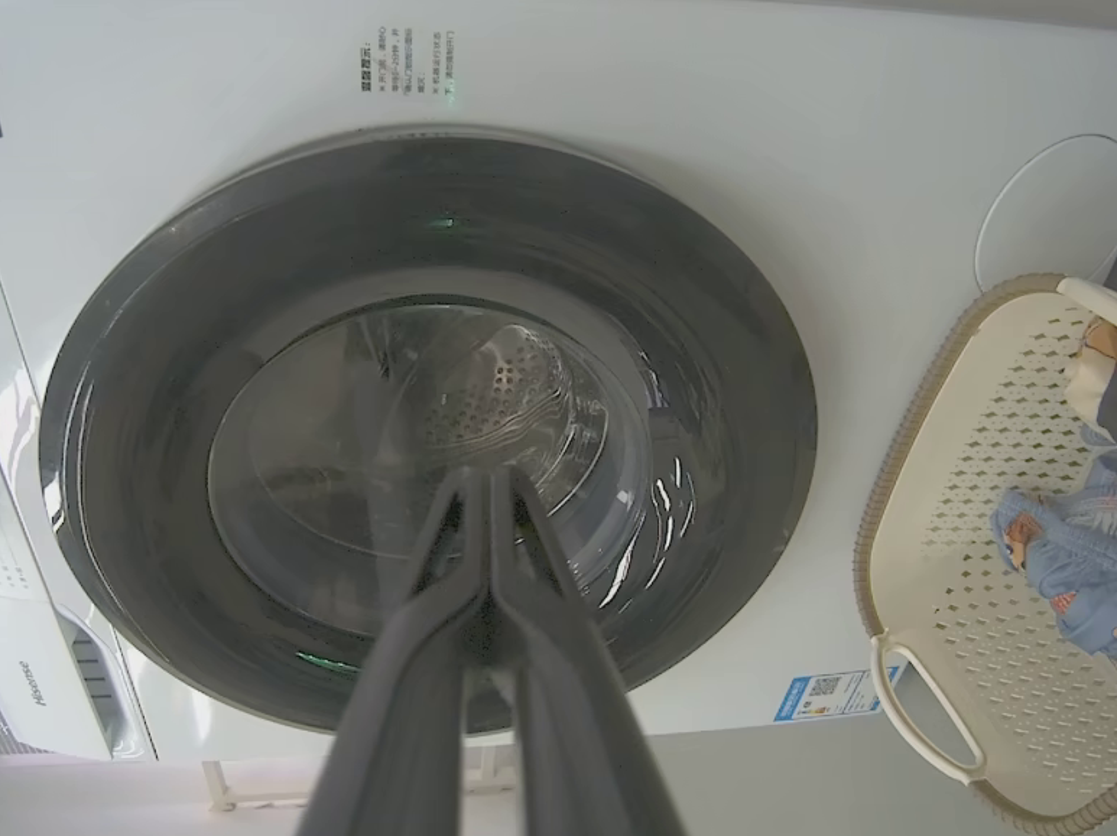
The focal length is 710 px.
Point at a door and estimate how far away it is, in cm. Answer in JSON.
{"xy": [153, 402], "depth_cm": 38.8}
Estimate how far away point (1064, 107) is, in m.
0.376
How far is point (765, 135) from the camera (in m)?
0.369
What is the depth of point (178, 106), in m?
0.339
